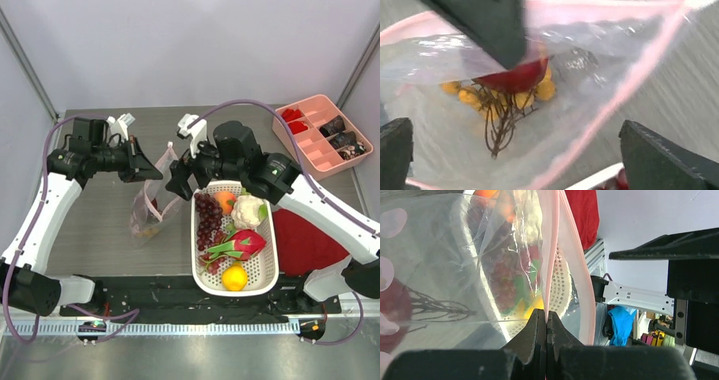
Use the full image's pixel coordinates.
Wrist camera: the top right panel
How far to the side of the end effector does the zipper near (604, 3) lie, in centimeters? right 4.3
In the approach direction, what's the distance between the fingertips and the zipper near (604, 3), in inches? 2.5
